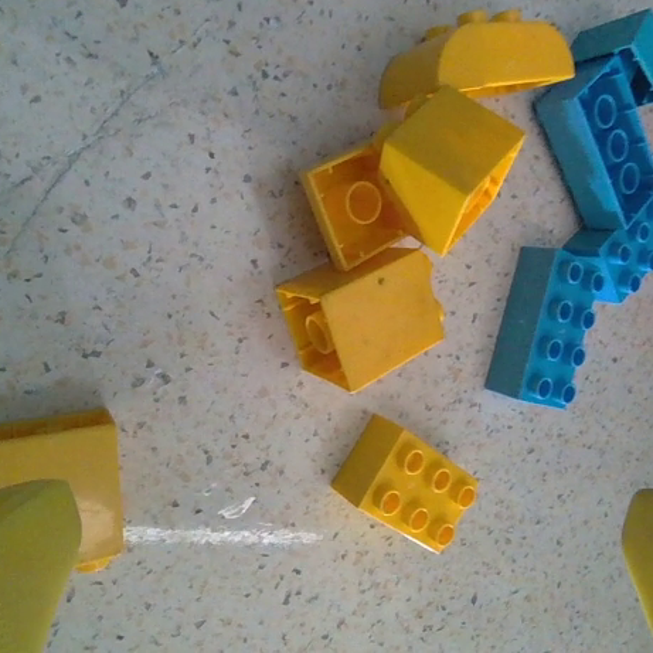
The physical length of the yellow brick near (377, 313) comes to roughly 50 mm.
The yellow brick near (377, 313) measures 33 mm across.
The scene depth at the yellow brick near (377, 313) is 164 mm.
